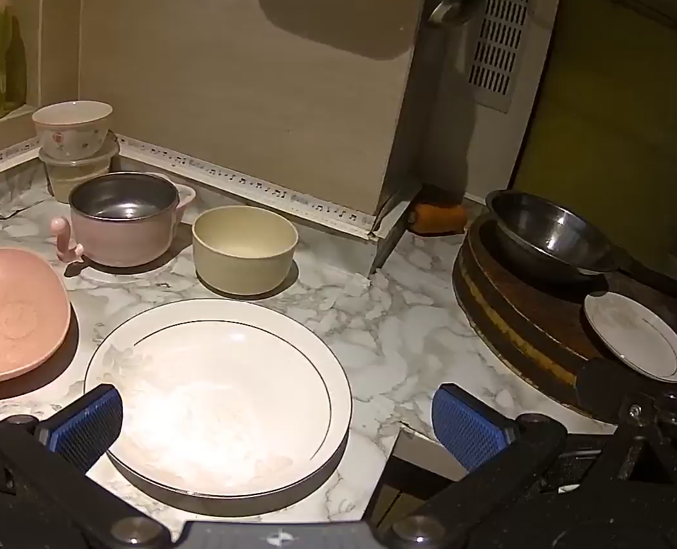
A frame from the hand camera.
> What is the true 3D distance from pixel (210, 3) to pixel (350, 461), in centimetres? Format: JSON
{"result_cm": 51.0}
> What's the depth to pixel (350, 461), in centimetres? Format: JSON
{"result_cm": 35.5}
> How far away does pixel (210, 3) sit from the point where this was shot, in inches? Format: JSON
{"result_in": 19.2}
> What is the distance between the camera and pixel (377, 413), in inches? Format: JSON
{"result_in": 15.9}
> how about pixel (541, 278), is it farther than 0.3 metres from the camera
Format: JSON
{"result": true}
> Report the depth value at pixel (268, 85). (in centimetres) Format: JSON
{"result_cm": 51.7}
